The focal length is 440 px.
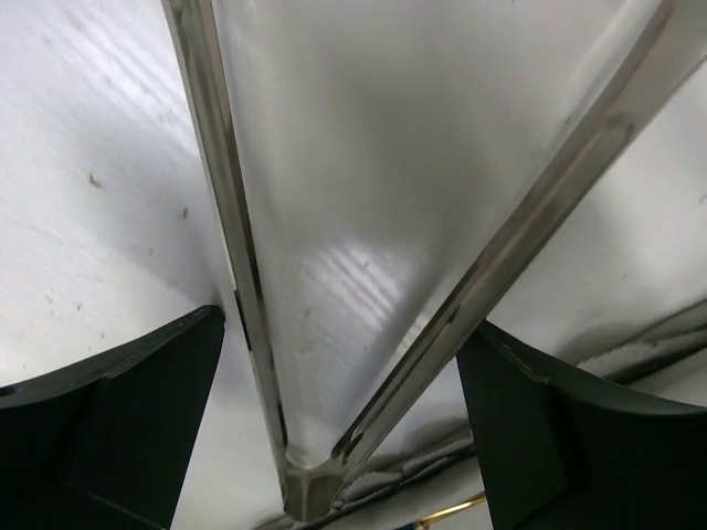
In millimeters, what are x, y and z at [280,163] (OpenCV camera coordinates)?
(-20, -29, 120)

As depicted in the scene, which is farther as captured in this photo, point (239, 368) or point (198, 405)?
point (239, 368)

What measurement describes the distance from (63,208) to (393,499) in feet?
0.564

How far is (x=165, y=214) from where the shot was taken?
129 millimetres

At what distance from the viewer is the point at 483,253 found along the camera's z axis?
13.5 cm

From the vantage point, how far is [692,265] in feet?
0.449

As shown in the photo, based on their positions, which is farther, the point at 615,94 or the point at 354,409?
the point at 354,409

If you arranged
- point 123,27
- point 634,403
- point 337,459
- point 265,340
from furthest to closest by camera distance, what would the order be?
point 337,459, point 265,340, point 123,27, point 634,403

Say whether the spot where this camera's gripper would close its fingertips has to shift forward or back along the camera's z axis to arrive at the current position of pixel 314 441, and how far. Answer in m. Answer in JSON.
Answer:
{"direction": "forward", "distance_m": 0.039}

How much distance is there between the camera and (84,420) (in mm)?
77

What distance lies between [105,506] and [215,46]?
103 millimetres

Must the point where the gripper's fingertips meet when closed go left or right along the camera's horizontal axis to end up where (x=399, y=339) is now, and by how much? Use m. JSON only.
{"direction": "right", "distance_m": 0.022}

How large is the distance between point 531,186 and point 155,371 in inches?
4.37

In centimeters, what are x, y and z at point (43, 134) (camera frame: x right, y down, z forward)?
(-8.4, -3.6, 11.6)

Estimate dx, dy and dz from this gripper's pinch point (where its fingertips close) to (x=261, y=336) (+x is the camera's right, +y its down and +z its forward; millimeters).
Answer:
(-27, 7, 5)

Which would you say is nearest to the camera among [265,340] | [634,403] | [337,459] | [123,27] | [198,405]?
[634,403]

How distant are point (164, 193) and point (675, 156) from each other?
0.471ft

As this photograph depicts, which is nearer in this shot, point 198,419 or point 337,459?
point 198,419

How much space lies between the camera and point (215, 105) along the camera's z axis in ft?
0.365

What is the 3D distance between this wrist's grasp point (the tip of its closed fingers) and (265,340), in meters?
0.028

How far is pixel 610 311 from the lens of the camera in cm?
14.7

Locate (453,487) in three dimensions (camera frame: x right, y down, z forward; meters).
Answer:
(0.042, 0.092, 0.181)

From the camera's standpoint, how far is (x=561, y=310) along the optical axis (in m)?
0.147

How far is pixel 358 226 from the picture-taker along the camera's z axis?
130mm

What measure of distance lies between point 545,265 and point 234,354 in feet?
0.368

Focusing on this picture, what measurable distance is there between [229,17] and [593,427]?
0.363 feet

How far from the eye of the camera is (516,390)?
0.092 metres
